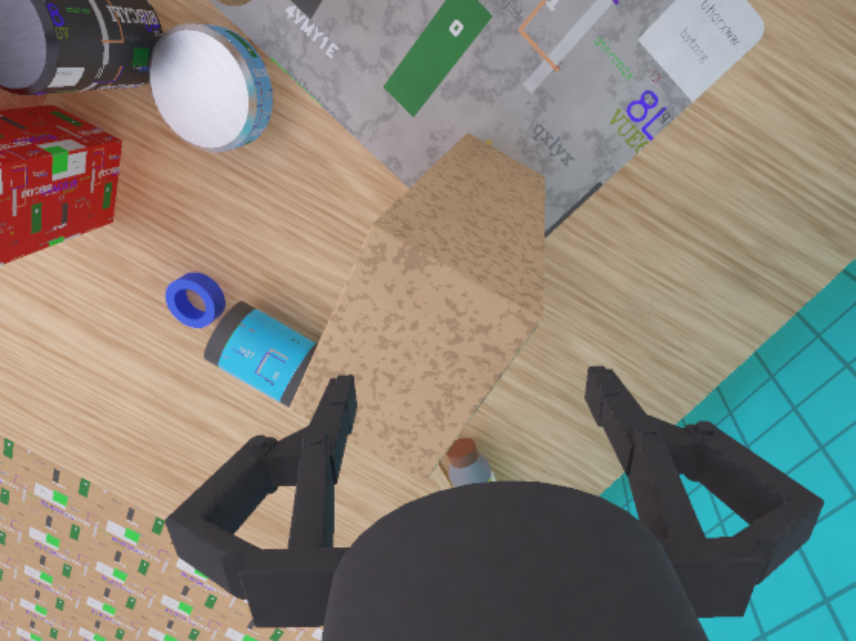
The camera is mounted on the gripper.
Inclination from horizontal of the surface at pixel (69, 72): 90°
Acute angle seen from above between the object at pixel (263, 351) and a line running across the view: 29°
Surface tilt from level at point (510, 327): 0°
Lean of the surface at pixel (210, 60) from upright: 90°
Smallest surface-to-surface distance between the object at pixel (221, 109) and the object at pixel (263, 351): 12.9 cm
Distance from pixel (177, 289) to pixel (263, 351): 11.2 cm
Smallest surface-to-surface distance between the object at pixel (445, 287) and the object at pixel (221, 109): 14.2 cm
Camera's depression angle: 61°
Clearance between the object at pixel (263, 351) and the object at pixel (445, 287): 13.3 cm
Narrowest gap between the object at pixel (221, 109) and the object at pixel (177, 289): 12.5 cm
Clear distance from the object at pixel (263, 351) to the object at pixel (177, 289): 1.8 cm
